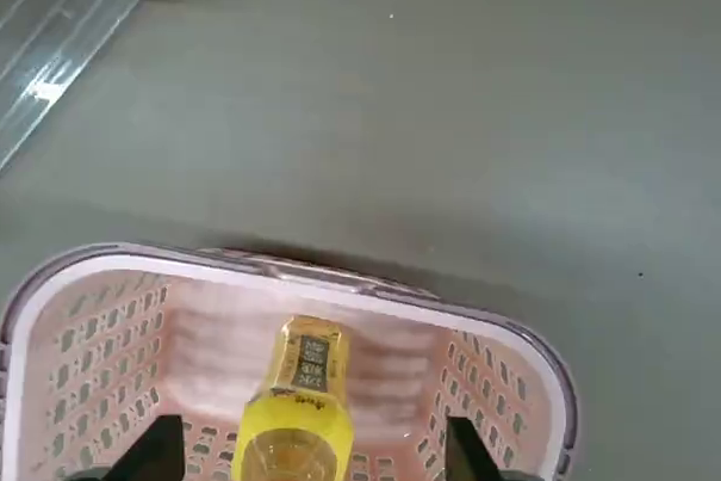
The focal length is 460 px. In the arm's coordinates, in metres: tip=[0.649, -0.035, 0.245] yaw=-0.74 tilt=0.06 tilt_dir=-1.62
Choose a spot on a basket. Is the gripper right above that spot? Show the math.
Basket: at (120, 335)
Going straight down, the gripper lands at: (326, 284)
Error right in the picture ≈ -0.142 m
Error up in the picture ≈ -0.020 m
Picture right, in the arm's axes = (cos(yaw), sin(yaw)) = (cos(-0.74), sin(-0.74)) = (0.738, -0.674)
Picture up, in the arm's axes = (-sin(yaw), cos(yaw)) = (0.674, 0.738)
Move = error right × picture right + error up × picture up = -0.142 × (0.738, -0.674) + (-0.020) × (0.674, 0.738) = (-0.118, 0.081) m
Target = tip + move = (0.649, -0.035) + (-0.118, 0.081) = (0.531, 0.046) m
Distance to move = √((-0.118)² + 0.081²) = 0.143 m
Lined up (within 0.02 m)? 0.143 ≥ 0.02, so no
